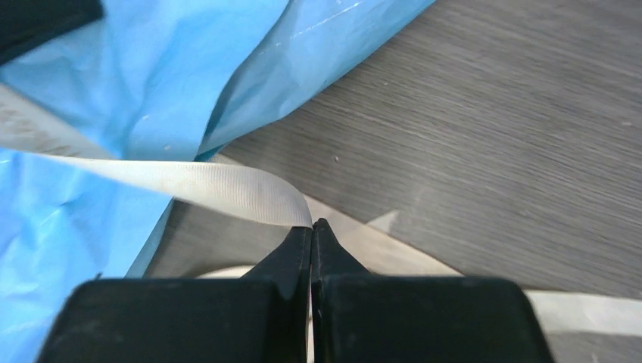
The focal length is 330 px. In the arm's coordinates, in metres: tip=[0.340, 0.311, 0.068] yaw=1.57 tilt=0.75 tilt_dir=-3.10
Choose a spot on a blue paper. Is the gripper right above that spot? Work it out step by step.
Blue paper: at (181, 72)
Spot straight below the gripper: (315, 205)
Error right in the picture ≈ -0.054 m
Error up in the picture ≈ 0.068 m
Picture right, in the arm's axes = (cos(yaw), sin(yaw)) = (cos(1.57), sin(1.57)) = (0.001, 1.000)
Picture up, in the arm's axes = (-sin(yaw), cos(yaw)) = (-1.000, 0.001)
Move = error right * picture right + error up * picture up = -0.054 * (0.001, 1.000) + 0.068 * (-1.000, 0.001) = (-0.068, -0.054) m
Goal = tip + move = (0.340, 0.311) + (-0.068, -0.054) = (0.272, 0.257) m
Length of the move = sqrt((-0.068)^2 + (-0.054)^2) = 0.087 m
Lined up (within 0.02 m)? 0.087 >= 0.02, so no
